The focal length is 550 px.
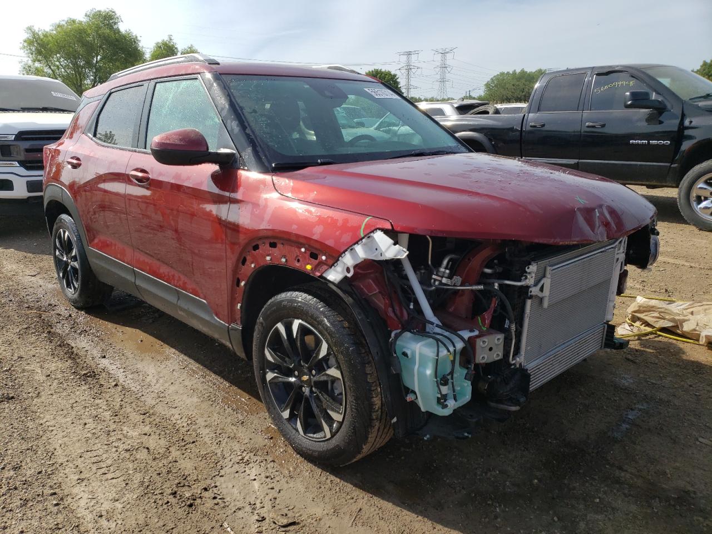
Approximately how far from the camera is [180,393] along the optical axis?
3.41m

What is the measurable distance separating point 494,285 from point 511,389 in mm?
472

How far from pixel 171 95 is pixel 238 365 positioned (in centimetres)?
179

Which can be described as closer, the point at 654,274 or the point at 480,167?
the point at 480,167

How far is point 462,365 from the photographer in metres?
2.22

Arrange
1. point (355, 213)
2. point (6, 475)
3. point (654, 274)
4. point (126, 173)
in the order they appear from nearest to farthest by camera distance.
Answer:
point (355, 213) < point (6, 475) < point (126, 173) < point (654, 274)

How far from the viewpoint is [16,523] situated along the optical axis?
2.33m

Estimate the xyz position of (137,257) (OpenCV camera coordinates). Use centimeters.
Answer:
(-144, -6, 366)

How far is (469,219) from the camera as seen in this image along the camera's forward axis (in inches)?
80.9

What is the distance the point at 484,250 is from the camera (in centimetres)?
228

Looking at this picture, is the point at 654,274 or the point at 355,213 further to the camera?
the point at 654,274

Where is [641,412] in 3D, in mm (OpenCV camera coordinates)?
(1608, 820, 3119)

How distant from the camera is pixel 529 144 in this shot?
8.55 m

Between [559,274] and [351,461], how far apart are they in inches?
49.5

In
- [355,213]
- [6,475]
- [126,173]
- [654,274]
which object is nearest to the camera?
[355,213]

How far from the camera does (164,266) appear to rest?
134 inches

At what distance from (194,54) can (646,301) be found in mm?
3701

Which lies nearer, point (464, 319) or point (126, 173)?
point (464, 319)

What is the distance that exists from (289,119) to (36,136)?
20.3 ft

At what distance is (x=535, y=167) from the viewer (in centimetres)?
293

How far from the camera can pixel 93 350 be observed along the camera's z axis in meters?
4.04

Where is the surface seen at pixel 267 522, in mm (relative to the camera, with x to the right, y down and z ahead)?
(-372, 1077, 2336)

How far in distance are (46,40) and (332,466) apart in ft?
225
